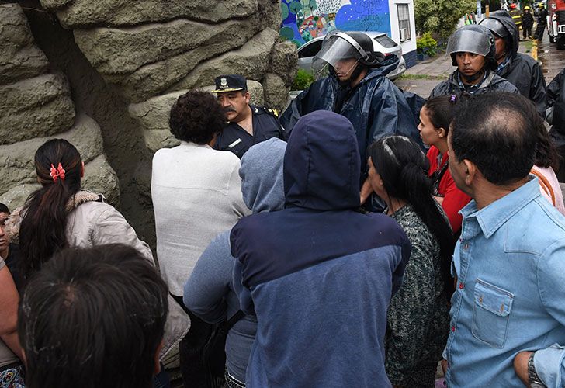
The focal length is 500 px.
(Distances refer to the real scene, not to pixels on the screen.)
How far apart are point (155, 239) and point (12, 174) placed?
1.22 meters

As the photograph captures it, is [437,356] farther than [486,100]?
Yes

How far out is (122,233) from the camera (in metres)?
2.26

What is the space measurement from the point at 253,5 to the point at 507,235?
121 inches

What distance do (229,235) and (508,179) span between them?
0.94 m

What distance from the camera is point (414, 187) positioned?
2.08 meters

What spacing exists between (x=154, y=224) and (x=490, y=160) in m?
3.06

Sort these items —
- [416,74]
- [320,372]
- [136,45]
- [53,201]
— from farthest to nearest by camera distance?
[416,74], [136,45], [53,201], [320,372]

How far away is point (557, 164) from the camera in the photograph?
216 centimetres

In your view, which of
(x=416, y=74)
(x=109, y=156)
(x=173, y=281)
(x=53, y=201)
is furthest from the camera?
(x=416, y=74)

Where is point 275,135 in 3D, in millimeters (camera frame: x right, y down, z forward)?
(-48, -427, 3645)

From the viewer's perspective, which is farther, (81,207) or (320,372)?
(81,207)

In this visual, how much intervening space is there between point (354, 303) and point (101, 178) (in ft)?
8.35

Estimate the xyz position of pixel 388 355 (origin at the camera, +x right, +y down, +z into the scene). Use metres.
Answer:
(0.45, 0.69, 2.14)

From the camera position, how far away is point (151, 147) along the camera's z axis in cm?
373

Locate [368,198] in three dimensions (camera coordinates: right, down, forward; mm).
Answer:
(548, 27, 3191)

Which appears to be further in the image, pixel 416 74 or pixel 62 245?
pixel 416 74

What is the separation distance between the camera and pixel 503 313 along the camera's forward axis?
1608mm

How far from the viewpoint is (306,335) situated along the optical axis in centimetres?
145

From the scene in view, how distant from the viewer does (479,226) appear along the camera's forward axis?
1.71 meters

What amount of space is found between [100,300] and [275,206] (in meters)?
0.81

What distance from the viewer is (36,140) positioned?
3.36 meters

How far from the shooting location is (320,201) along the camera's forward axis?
1476mm
